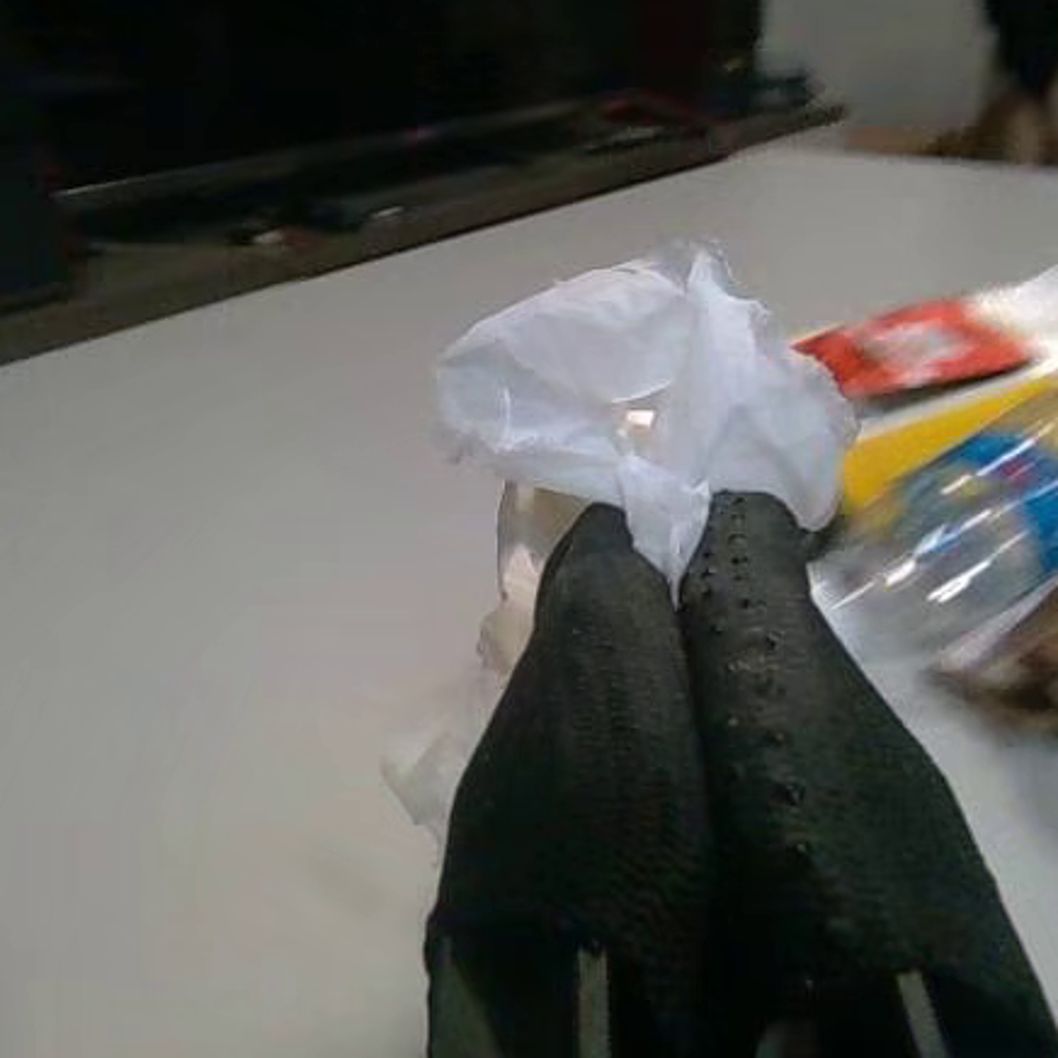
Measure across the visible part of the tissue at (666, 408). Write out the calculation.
True size ≈ 2.8 cm
Endpoints: (572, 495), (767, 317)
Size in pixels = √((767 - 572)² + (495 - 317)²) = 264 px
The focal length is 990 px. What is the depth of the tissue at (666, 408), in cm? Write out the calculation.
Depth = focal length × true size / size in pixels = 990 × 2.8 / 264 = 10.5 cm
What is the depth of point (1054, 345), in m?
0.35
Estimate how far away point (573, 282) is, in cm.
10.1
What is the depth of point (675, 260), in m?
0.10
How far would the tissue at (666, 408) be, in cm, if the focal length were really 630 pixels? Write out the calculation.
Depth = focal length × true size / size in pixels = 630 × 2.8 / 264 = 6.7 cm
